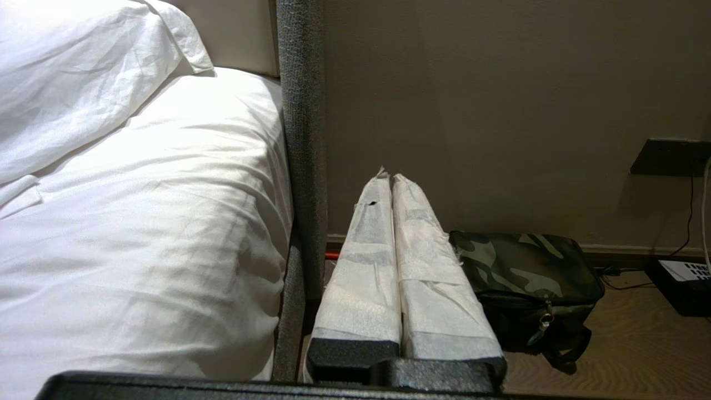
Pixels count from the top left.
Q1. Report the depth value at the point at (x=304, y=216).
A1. 65.1 cm.

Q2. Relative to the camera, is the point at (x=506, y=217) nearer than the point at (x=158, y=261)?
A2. No.

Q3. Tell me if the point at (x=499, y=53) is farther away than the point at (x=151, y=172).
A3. Yes.

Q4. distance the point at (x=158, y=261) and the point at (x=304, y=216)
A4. 38.7 cm.

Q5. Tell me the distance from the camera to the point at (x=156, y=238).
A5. 28.3 cm.

